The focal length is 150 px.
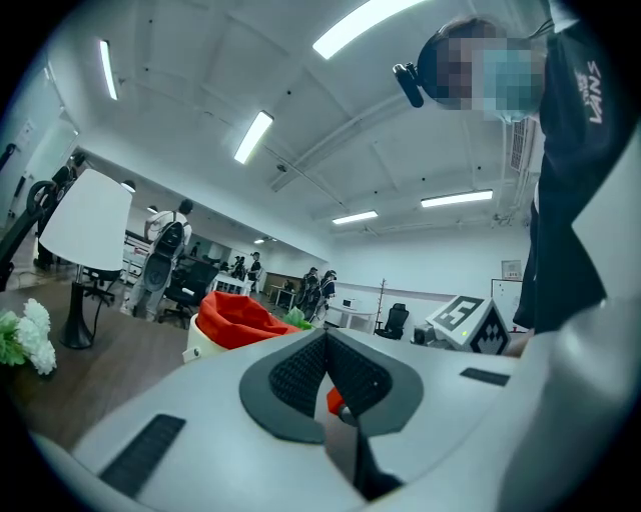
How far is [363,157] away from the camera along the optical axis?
99.16 inches

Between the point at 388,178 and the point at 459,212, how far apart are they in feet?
5.974

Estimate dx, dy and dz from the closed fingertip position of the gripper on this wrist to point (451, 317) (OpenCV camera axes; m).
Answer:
(0.139, 0.019, 0.022)

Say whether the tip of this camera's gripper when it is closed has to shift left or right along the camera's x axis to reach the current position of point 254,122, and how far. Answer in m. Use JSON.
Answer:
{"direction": "left", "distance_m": 0.878}

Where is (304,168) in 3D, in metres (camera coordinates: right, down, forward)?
(-0.345, -1.830, 2.968)

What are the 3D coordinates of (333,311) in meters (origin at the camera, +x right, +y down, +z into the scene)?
(0.368, 1.797, 4.514)

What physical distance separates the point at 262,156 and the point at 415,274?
4.555m

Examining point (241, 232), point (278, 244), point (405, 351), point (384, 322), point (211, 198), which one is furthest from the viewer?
point (278, 244)

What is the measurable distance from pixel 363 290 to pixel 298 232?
2.564 meters

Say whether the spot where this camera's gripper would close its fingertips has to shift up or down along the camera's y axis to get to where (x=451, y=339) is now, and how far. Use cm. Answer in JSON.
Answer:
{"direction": "down", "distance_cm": 3.0}

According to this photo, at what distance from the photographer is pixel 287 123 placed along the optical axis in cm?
218.0

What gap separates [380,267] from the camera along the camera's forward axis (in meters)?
4.077

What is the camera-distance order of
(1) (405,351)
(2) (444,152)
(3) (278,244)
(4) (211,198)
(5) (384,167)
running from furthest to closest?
(3) (278,244), (4) (211,198), (5) (384,167), (2) (444,152), (1) (405,351)

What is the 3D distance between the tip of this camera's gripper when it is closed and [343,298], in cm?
469.6

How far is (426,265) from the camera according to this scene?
3.260m

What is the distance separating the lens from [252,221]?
3651 mm

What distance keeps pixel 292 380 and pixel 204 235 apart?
565.0cm

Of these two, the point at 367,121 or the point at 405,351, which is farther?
the point at 367,121

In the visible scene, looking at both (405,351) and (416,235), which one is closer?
(405,351)

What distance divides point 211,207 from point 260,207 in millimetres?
1225

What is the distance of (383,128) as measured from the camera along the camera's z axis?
1.854 metres

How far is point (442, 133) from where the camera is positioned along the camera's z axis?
5.068 feet

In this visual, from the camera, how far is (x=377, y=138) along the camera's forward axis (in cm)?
205.6

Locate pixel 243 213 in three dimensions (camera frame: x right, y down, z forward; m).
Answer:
(-1.937, -1.017, 3.489)

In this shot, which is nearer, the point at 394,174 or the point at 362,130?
the point at 362,130

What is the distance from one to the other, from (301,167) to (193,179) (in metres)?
2.526

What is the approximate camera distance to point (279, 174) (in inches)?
133.41
